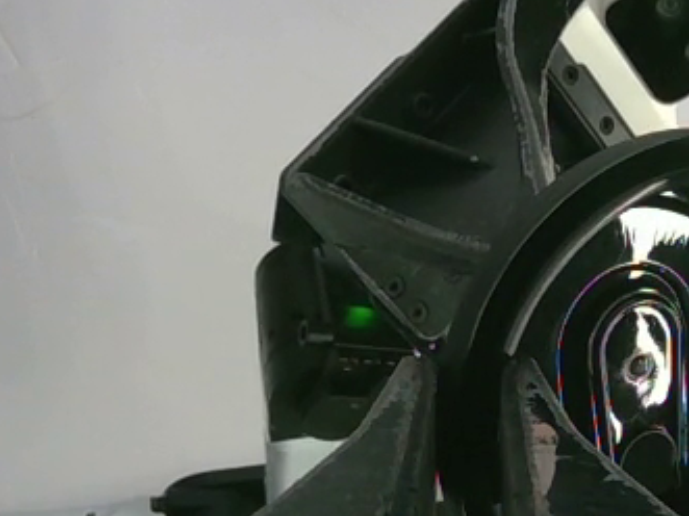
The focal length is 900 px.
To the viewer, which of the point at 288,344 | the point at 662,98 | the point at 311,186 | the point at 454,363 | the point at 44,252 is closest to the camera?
the point at 454,363

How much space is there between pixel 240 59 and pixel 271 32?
0.033 metres

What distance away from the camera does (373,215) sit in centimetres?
20.2

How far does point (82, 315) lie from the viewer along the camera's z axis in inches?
31.78

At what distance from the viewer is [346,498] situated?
8.5 cm

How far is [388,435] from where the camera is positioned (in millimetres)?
103

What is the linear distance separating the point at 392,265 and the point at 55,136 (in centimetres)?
57.1

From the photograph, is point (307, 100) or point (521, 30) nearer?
point (521, 30)

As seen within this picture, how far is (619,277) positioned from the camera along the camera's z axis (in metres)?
0.158

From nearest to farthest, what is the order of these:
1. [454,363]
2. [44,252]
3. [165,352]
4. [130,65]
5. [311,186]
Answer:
[454,363] < [311,186] < [130,65] < [44,252] < [165,352]

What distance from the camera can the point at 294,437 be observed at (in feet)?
1.310

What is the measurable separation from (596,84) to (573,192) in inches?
5.88

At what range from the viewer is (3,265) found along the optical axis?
2.554ft

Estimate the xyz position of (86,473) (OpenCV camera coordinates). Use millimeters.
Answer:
(-234, 199, 875)

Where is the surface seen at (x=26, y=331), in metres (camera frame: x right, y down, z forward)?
(-0.264, 0.062, 0.807)

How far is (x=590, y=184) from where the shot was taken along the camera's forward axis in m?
0.140

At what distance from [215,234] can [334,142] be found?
0.581m

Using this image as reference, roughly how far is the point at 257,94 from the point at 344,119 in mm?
539

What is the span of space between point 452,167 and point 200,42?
1.813ft

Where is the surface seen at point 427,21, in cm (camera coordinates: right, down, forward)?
(7.0, -19.5, 74.0)

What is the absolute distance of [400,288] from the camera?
0.770 ft

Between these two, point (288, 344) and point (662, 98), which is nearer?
point (662, 98)

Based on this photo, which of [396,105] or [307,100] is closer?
[396,105]
